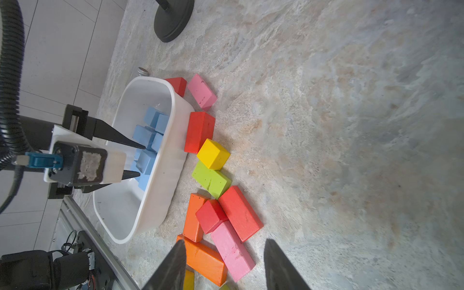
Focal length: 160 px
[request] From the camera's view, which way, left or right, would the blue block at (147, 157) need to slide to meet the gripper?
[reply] right
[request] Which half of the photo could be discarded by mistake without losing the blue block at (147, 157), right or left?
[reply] right
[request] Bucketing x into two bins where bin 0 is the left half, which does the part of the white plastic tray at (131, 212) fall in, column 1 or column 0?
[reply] column 0
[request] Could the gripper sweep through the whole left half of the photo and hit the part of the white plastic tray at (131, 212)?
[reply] yes
